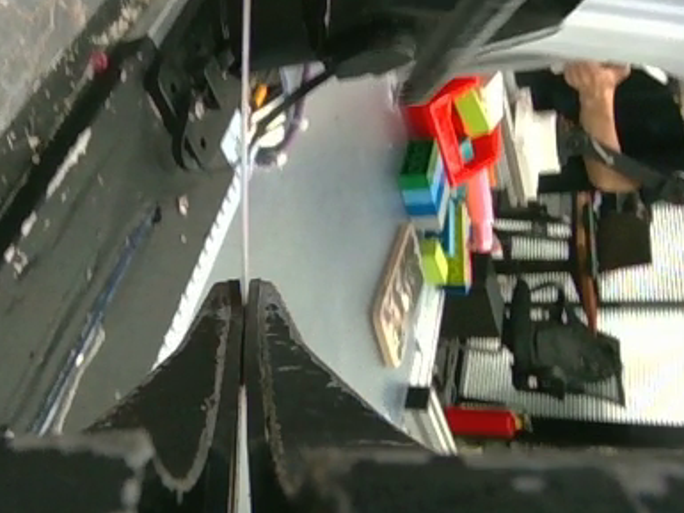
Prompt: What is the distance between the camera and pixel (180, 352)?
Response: 101 millimeters

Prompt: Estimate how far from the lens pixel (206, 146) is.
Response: 435 millimeters

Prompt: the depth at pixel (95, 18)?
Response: 359 millimeters

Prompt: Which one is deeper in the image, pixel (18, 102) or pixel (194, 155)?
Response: pixel (194, 155)

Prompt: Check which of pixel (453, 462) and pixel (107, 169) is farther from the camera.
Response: pixel (107, 169)

